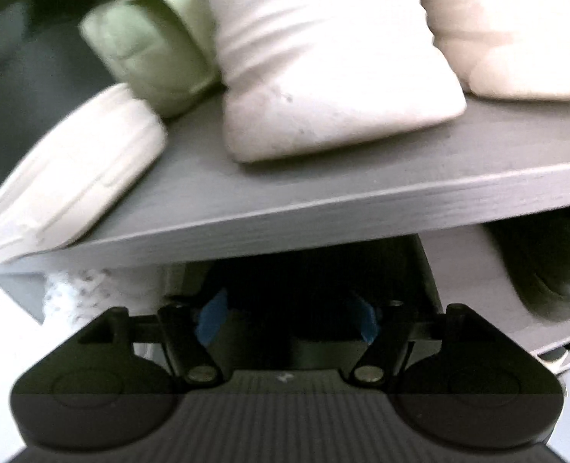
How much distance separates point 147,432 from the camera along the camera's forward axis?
3.9 cm

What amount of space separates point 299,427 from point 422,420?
0.02 metres

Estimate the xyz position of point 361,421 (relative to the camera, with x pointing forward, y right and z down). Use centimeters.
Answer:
(4.4, 1.4, 3.6)

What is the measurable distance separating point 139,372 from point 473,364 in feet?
0.27

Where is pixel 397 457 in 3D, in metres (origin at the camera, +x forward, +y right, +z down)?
(0.034, 0.019, 0.038)

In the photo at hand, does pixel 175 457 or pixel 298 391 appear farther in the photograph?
pixel 298 391

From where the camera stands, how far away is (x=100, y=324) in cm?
7.7

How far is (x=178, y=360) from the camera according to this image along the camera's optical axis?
62 millimetres

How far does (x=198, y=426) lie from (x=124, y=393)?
1.9 centimetres

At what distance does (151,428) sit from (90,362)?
0.091 feet

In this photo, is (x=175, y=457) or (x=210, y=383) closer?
(x=175, y=457)

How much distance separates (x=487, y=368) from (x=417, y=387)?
0.84 inches

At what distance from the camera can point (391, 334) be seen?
0.07 m

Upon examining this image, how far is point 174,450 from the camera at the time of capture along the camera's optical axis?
35 mm

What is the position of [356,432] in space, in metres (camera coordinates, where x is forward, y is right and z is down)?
(0.041, 0.013, 0.037)

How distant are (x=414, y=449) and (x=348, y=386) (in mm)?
22

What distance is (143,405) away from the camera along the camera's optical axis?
0.146 feet

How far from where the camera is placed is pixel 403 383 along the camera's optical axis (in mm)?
52

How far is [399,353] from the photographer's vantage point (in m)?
0.07

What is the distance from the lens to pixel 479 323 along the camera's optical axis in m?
0.07
